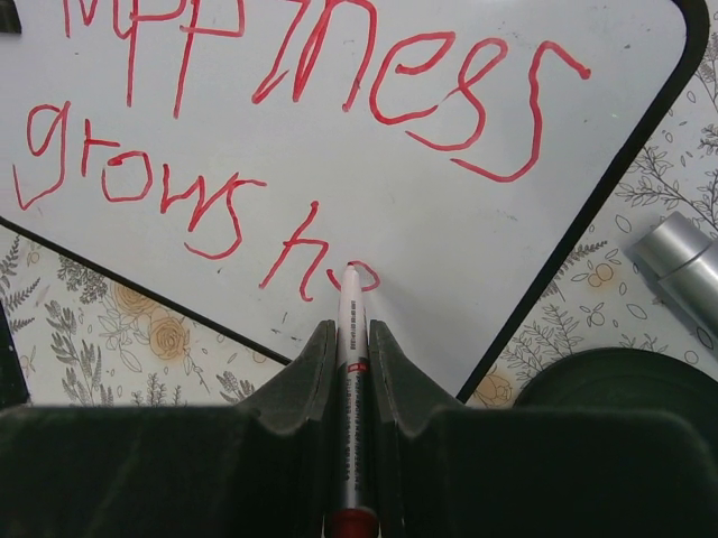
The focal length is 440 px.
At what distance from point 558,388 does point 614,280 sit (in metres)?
0.064

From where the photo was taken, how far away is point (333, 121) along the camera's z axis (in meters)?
0.175

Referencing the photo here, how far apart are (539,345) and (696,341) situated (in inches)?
2.88

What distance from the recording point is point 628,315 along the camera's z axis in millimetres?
222

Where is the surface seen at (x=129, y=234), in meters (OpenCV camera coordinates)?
(-0.121, -0.021, 0.231)

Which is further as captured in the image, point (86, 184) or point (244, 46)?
point (86, 184)

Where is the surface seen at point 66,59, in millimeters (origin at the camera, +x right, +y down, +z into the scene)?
(-132, -96, 196)

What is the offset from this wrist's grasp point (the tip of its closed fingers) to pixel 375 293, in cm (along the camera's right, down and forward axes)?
(0.9, -1.0, 5.4)

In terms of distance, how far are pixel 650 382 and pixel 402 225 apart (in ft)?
0.452

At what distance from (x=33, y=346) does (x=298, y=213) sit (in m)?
0.239

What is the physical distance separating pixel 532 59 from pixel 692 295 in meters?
0.132

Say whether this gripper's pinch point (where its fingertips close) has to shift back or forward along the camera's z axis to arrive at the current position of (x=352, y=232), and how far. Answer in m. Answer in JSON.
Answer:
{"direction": "forward", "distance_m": 0.044}

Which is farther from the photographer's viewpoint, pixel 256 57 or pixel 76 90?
pixel 76 90

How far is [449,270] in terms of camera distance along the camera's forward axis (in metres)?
0.189

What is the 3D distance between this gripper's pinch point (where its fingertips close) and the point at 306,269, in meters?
0.067

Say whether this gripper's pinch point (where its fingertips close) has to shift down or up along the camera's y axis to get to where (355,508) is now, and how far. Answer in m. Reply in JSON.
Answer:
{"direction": "down", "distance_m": 0.023}

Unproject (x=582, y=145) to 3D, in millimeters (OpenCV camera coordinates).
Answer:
(78, -45, 153)

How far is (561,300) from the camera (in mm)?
230

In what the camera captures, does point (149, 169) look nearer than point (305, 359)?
No

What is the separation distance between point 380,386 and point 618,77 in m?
0.130

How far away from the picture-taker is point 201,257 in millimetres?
224

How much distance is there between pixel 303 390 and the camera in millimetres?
85

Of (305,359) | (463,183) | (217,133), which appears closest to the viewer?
(305,359)

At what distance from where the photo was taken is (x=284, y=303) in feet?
0.727

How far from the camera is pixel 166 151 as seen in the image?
20.3 centimetres

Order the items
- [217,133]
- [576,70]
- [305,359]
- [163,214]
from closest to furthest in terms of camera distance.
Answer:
[305,359], [576,70], [217,133], [163,214]

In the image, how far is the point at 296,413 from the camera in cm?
7.3
